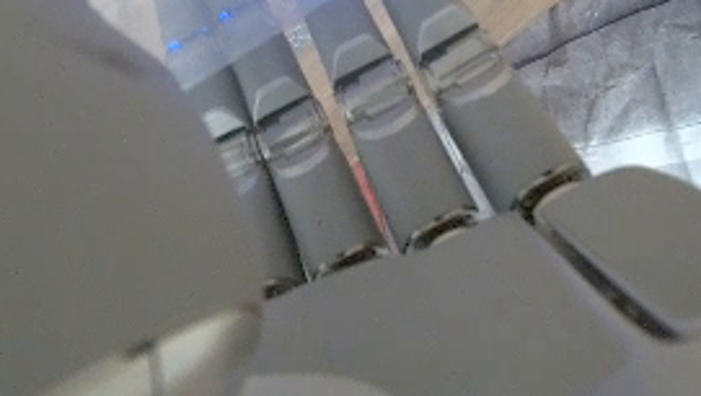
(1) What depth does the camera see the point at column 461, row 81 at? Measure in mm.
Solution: 112 millimeters
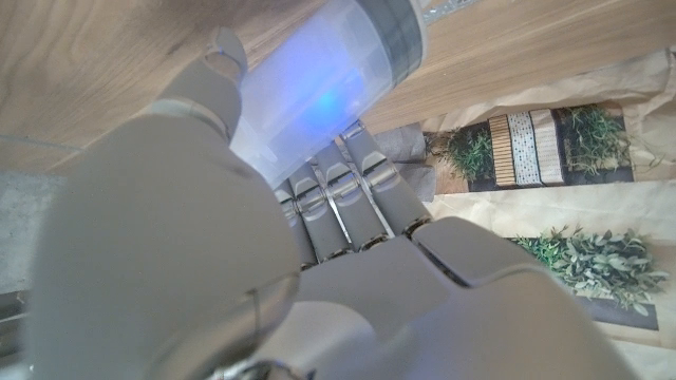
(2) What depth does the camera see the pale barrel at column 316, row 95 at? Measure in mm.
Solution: 103 millimeters
